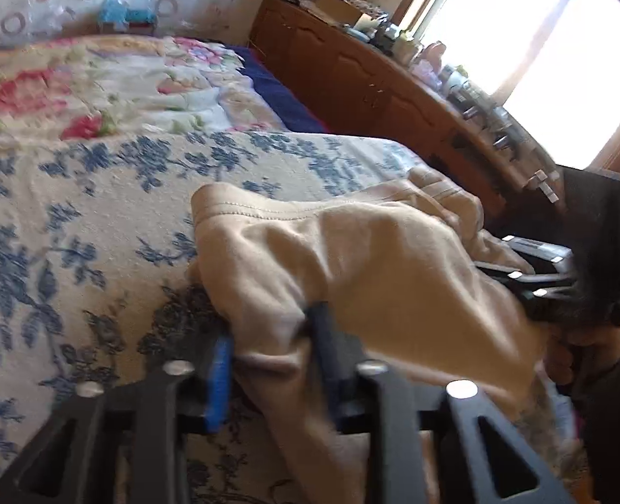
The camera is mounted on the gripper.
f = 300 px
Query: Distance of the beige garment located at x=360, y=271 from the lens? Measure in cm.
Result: 13.9 cm.
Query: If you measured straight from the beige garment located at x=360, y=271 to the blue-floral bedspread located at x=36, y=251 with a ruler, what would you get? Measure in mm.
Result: 150 mm.
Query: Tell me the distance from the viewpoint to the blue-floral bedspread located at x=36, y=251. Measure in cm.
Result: 9.1 cm.
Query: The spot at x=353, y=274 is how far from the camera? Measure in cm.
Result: 13.7 cm.
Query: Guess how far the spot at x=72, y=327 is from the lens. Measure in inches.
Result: 3.4 in.
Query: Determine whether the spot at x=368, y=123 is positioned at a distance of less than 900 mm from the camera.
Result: No.
